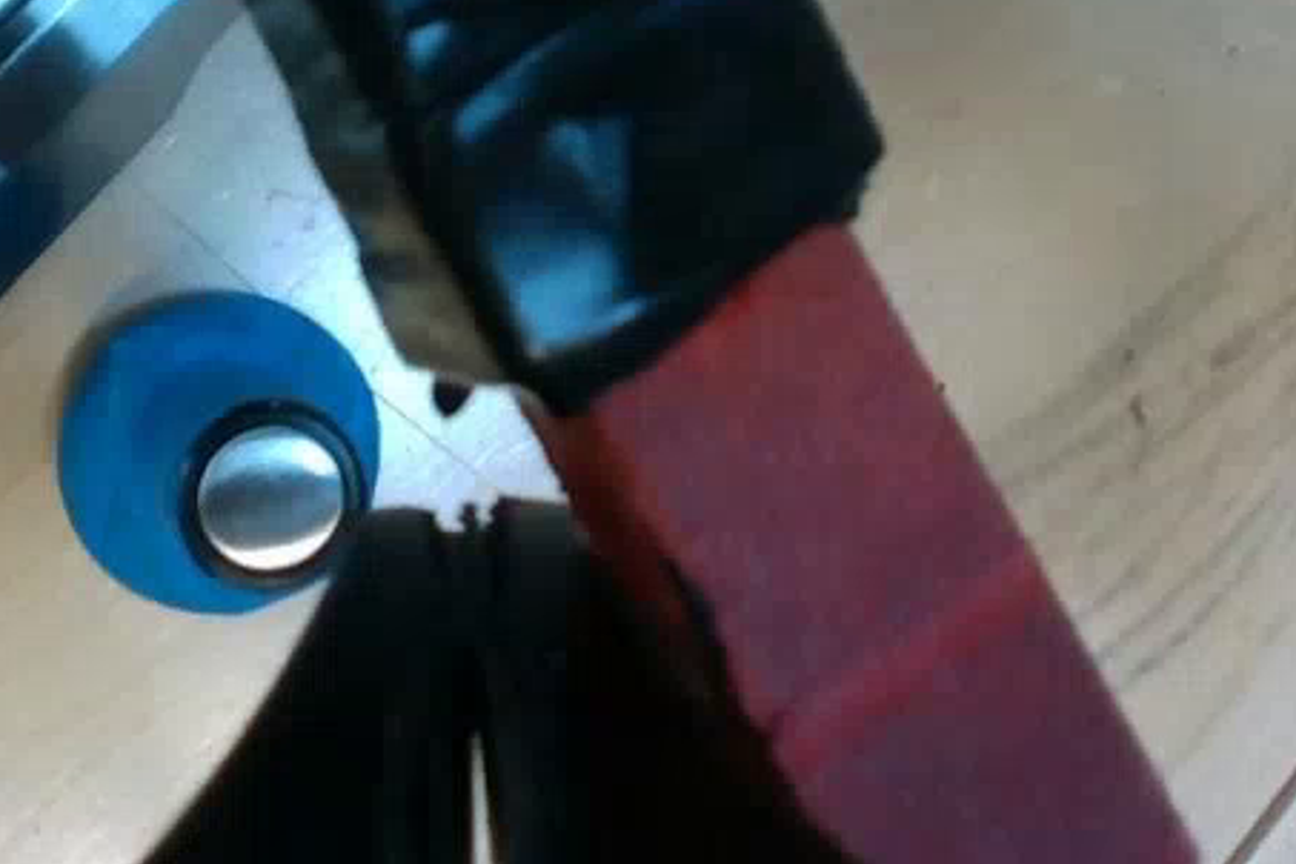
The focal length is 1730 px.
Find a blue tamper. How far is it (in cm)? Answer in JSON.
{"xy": [213, 462], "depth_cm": 20.8}
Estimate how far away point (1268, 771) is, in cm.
32.1
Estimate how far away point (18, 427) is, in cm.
26.7
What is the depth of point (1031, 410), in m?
0.311
